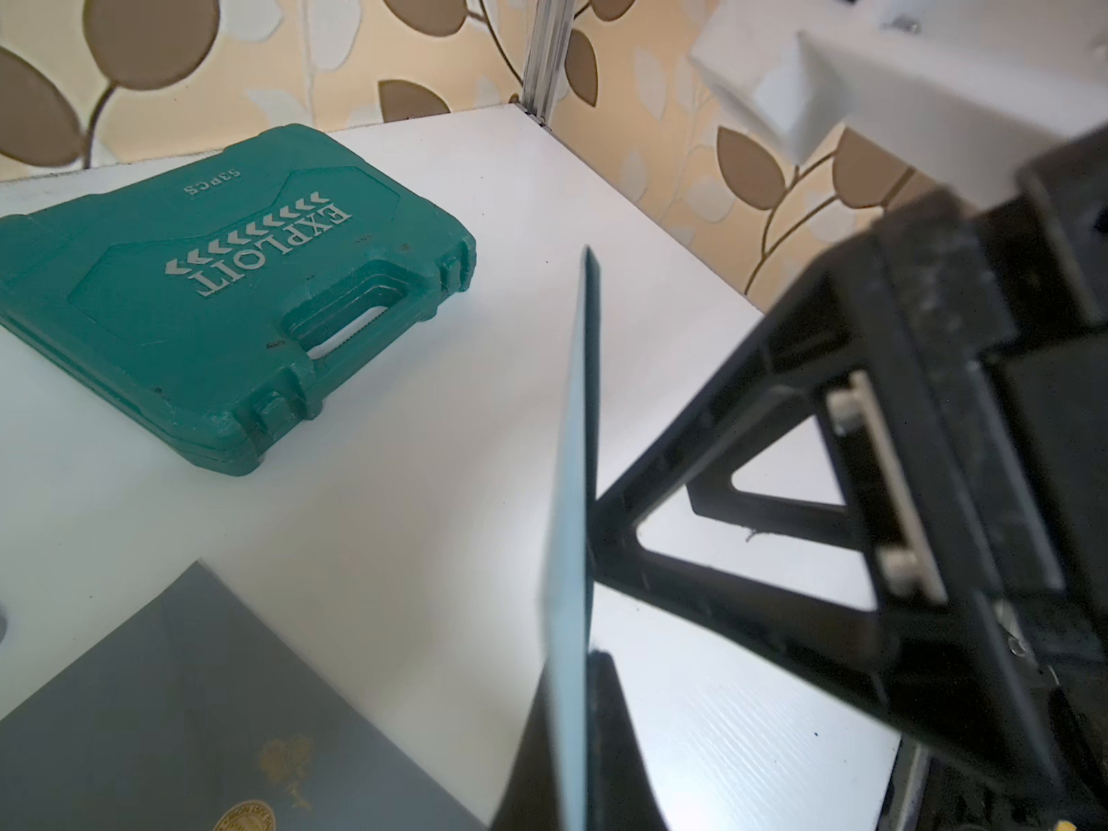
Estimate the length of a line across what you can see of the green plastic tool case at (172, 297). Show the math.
Physical size: about 24.2 cm
Opposite edges: (78, 378), (347, 149)
Size in the image = sqrt((347 - 78)^2 + (378 - 149)^2) = 353 px
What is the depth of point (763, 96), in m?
0.098
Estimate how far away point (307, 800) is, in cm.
21.1
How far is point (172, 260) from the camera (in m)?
0.284
